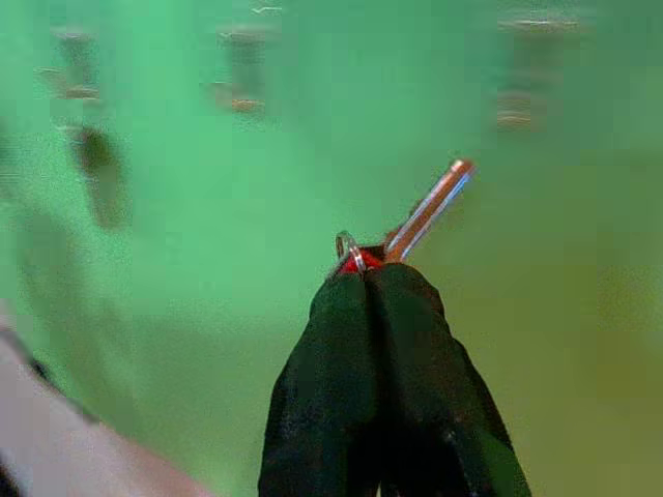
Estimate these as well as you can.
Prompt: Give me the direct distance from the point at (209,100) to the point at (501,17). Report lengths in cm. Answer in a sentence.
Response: The segment joining the point at (209,100) and the point at (501,17) has a length of 9.4 centimeters.

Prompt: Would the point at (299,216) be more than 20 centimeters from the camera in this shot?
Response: no

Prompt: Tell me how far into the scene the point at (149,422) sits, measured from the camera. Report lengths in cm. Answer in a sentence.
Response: In camera coordinates, the point at (149,422) has a depth of 29.7 centimeters.

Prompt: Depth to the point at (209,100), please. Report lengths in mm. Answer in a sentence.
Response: The point at (209,100) has a depth from the camera of 142 millimeters.

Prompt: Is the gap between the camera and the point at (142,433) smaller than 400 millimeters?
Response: yes

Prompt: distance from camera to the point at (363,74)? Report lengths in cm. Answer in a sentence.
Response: In camera coordinates, the point at (363,74) has a depth of 11.1 centimeters.

